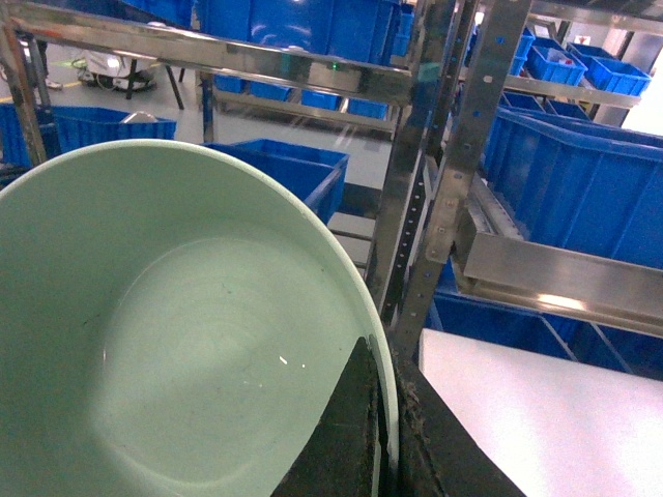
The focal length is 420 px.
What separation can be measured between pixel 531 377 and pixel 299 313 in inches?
25.30

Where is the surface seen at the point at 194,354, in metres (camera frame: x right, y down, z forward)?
(-0.046, 0.030, 0.131)

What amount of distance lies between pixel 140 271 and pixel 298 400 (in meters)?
0.065

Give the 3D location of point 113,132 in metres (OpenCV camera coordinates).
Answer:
(-0.633, -0.357, 1.155)

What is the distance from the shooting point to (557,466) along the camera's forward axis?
536mm

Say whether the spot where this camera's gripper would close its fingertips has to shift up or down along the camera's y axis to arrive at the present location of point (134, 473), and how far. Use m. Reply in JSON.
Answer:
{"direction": "down", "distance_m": 0.043}

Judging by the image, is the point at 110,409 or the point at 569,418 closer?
the point at 110,409

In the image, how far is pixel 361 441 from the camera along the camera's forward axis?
68mm

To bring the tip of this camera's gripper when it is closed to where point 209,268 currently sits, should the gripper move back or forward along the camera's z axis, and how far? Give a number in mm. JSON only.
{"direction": "forward", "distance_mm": 29}

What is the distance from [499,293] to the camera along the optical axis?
0.644 m

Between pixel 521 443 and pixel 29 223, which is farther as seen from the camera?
pixel 521 443

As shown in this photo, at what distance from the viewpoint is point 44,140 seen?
80.4 centimetres

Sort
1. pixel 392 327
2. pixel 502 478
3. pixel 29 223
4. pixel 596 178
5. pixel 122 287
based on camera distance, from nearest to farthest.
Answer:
pixel 502 478 → pixel 29 223 → pixel 122 287 → pixel 596 178 → pixel 392 327

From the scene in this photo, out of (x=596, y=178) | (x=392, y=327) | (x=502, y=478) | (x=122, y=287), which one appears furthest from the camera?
(x=392, y=327)

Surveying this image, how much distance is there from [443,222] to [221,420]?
2.117 feet

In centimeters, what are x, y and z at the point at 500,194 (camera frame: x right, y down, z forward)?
(32.3, -13.3, 84.5)

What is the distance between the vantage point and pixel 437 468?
63 mm

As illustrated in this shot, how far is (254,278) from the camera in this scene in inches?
4.99

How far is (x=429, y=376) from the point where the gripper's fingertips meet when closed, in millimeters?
569

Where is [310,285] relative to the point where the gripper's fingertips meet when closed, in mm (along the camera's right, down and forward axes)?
(-17, -16, 13)

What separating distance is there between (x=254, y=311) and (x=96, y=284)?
5.1 cm

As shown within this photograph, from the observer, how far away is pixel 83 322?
5.20 inches

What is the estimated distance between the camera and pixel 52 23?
648 mm

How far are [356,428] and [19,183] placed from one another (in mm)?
92

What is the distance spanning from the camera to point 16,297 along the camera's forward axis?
0.118 meters

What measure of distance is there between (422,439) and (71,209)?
0.336ft

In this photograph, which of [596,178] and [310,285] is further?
[596,178]
